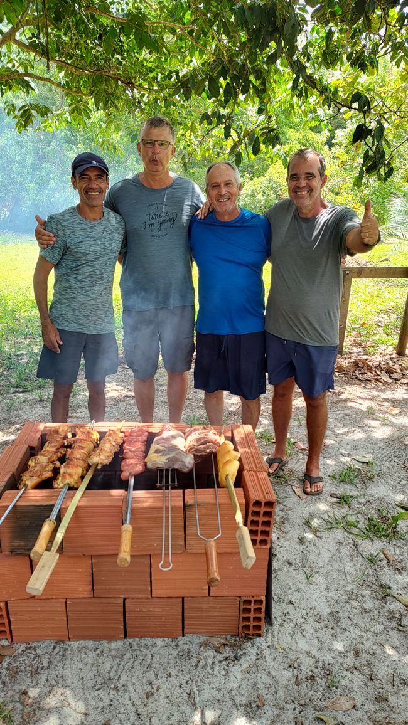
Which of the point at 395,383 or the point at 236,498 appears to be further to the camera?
the point at 395,383

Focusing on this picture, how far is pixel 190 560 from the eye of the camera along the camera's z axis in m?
2.35

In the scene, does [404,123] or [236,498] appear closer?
[236,498]

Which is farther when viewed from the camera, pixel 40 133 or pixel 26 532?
pixel 40 133

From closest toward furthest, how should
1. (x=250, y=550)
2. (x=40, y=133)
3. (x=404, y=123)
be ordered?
(x=250, y=550), (x=404, y=123), (x=40, y=133)

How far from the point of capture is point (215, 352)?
380 centimetres

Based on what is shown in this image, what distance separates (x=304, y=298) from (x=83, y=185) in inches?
74.5

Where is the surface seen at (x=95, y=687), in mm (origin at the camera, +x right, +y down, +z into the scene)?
(-532, 1599, 2209)

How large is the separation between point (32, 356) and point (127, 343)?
3701mm

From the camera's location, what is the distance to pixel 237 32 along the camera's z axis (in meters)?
3.40

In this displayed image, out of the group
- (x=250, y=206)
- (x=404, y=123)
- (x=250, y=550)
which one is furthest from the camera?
(x=250, y=206)

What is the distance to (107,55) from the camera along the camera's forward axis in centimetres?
444

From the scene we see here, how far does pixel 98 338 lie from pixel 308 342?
1.74 m

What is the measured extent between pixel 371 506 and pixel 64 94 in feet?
22.0

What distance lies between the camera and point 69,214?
3.51 m

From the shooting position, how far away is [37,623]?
2.43 metres

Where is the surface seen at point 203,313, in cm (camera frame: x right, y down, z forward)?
(-1, -41, 376)

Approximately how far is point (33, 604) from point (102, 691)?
0.56 metres

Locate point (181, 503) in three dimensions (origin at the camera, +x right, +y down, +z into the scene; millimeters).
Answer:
(-111, 701, 2236)

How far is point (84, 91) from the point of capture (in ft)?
18.2

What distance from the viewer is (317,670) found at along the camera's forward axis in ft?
7.60

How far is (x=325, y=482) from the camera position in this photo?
4.01 metres

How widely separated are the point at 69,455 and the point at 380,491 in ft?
8.88
